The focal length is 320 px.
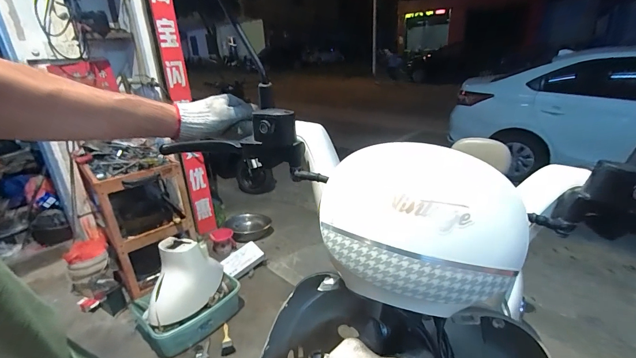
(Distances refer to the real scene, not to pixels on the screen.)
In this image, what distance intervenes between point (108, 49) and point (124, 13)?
226 millimetres

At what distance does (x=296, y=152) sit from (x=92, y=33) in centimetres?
194.0

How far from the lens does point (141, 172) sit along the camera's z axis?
1502 millimetres

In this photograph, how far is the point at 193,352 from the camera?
149.5 cm

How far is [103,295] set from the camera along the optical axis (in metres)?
1.745

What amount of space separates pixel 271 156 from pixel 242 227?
2.260 m

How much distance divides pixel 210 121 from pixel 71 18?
1.871 m

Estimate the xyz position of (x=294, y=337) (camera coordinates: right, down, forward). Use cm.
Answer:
(-3.7, 24.3, 49.4)

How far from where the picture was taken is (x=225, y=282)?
1.719 meters

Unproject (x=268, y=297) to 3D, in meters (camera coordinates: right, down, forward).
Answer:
(-0.282, 0.675, 1.843)

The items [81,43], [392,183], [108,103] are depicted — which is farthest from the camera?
[81,43]

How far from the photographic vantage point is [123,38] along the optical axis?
72.47 inches

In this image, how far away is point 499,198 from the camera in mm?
312

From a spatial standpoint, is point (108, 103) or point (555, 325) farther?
point (555, 325)

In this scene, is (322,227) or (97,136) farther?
(97,136)

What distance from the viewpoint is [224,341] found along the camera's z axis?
1535 millimetres

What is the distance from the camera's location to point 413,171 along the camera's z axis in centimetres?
33.6

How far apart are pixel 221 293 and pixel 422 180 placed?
154.8 centimetres

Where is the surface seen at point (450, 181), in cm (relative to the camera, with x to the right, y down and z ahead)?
(13.5, 0.3, 32.7)

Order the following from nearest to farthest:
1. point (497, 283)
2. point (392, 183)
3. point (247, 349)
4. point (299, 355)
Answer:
point (497, 283), point (392, 183), point (299, 355), point (247, 349)

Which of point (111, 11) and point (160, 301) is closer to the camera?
point (160, 301)

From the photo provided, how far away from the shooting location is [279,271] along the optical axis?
6.605 ft

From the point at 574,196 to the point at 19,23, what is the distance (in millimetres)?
2408
